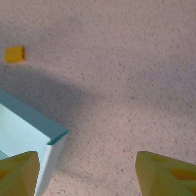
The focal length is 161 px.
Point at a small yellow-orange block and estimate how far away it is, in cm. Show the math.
Position in the image: (15, 54)
Endpoints: (4, 55), (25, 53)
Span in the image = √((25 − 4)² + (55 − 53)²) = 21 px
True span ≈ 4.4 cm
Depth = focal length × true span ÷ span in the image = 161 × 4.4 ÷ 21 = 33.7 cm
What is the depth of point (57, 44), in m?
0.36
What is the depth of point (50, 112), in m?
0.31
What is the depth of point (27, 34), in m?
0.38
